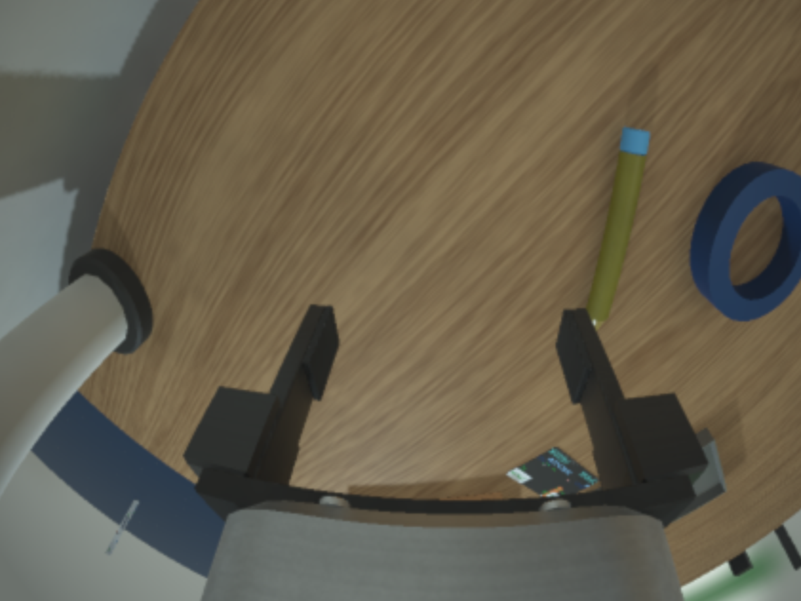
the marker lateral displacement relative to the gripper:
9.5 cm right
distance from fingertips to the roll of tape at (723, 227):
18.9 cm
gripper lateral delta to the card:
9.5 cm right
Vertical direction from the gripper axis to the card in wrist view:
Down
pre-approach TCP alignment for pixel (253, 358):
14.4 cm left, 11.9 cm down
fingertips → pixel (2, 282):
39.4 cm
